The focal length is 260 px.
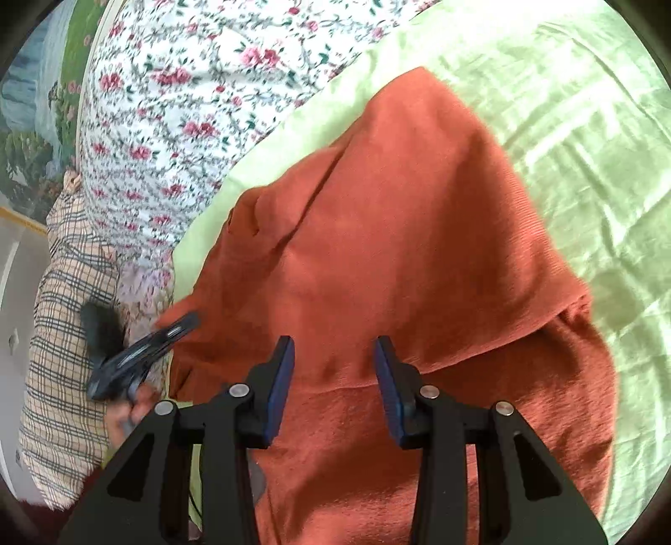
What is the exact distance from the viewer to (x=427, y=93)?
141 mm

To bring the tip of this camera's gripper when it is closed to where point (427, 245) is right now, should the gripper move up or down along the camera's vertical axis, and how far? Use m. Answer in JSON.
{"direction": "up", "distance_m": 0.055}

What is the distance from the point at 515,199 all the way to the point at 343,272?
126 mm

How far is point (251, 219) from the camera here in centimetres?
27.5

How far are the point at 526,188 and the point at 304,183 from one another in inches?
6.63

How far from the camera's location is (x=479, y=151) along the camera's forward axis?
118 mm

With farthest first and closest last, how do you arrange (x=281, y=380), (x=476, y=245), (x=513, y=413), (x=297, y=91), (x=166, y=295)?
(x=166, y=295)
(x=297, y=91)
(x=476, y=245)
(x=281, y=380)
(x=513, y=413)

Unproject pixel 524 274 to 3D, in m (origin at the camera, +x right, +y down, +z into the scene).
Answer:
(0.087, -0.001, 0.095)

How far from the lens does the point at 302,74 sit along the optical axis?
240 mm

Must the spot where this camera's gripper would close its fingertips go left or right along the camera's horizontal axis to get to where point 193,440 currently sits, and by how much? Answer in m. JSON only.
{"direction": "left", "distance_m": 0.048}

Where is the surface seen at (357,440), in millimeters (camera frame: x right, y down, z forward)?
(16, 113, 153)

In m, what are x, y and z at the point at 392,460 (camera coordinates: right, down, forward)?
(0.037, 0.116, 0.131)

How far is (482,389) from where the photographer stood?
0.348ft

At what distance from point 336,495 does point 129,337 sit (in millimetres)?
712

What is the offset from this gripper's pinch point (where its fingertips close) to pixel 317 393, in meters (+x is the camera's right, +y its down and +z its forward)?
(-0.014, 0.054, 0.058)

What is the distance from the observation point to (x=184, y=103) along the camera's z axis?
0.251 meters

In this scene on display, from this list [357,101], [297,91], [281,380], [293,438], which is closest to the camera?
[281,380]

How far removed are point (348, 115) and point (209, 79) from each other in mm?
194

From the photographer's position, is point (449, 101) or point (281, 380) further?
point (449, 101)

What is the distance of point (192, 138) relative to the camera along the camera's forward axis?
0.310 metres

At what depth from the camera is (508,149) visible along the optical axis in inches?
4.64

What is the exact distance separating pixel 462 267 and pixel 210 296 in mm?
339

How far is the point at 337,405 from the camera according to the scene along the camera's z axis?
17.1 centimetres

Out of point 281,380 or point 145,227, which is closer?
point 281,380

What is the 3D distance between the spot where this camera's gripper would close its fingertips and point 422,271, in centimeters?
6.7

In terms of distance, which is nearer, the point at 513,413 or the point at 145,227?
the point at 513,413

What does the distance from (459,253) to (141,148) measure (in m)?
0.450
